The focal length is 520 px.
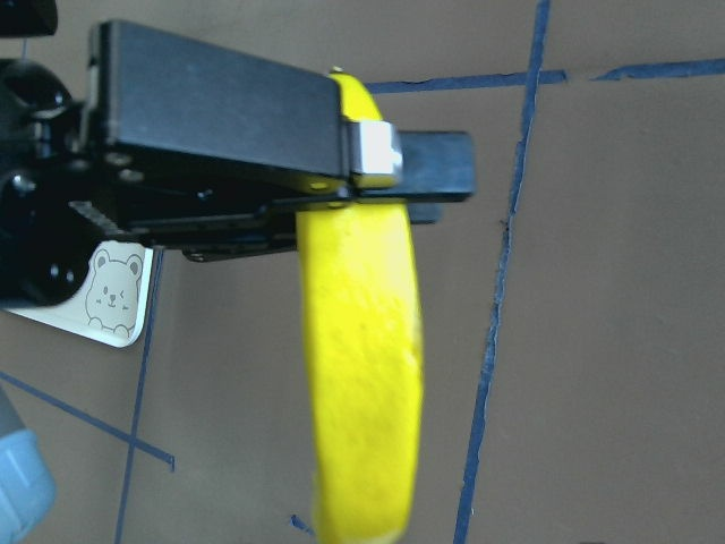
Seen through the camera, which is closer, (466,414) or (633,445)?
(633,445)

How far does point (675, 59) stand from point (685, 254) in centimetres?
12.9

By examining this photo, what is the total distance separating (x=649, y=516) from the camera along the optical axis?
0.332 m

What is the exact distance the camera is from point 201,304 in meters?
0.562

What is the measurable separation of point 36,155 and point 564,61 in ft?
1.166

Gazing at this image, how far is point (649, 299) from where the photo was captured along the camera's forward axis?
0.341m

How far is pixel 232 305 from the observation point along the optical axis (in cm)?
53.7

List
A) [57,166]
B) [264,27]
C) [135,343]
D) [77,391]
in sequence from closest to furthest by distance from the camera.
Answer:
[57,166]
[264,27]
[135,343]
[77,391]

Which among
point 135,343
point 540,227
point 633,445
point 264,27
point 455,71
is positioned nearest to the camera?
point 633,445

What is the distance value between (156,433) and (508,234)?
17.41 inches

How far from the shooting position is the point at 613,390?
34.9 centimetres

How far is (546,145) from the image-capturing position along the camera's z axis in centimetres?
38.3

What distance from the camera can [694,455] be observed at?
322mm

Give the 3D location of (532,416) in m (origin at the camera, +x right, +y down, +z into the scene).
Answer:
(0.121, 0.105, 0.375)

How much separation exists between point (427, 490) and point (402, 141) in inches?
13.12

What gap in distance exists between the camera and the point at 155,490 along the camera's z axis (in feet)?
1.899

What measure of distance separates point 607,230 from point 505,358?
0.115 metres

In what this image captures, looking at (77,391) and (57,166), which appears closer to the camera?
(57,166)

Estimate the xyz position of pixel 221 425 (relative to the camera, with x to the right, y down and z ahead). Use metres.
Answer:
(-0.145, 0.158, 0.533)

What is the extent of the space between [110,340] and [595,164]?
0.562 m

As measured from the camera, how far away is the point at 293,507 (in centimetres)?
47.8

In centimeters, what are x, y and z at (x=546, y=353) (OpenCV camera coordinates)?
(13.0, 5.9, 37.3)

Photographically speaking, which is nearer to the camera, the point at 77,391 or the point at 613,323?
the point at 613,323
